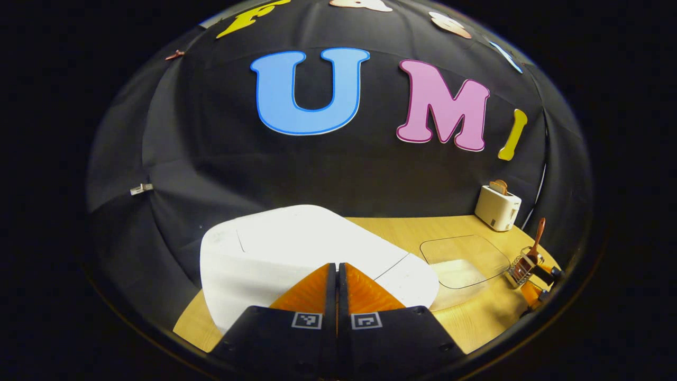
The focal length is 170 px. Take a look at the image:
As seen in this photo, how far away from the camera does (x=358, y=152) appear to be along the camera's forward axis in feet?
1.554

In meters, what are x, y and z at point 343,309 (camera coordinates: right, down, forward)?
(0.003, 0.070, 0.072)

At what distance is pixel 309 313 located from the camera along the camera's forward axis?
62mm

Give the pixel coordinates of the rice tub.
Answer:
(457, 262)

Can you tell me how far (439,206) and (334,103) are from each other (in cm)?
55.1

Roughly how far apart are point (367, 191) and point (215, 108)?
0.613m

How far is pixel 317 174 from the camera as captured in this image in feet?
1.689

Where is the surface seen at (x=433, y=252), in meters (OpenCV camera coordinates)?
(0.298, 0.205, 0.444)

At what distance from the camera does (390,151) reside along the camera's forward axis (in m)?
0.471

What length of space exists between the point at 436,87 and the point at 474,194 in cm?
50.0

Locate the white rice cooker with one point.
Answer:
(296, 254)

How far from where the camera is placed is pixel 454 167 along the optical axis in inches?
19.18

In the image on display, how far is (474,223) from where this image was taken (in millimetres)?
553

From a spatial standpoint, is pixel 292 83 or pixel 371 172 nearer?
pixel 292 83

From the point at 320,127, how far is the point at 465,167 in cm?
51.8

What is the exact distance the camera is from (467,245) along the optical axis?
44.2 cm

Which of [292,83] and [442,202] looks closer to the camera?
[292,83]

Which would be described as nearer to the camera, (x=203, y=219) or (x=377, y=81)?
(x=377, y=81)

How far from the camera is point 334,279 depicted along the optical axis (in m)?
0.110
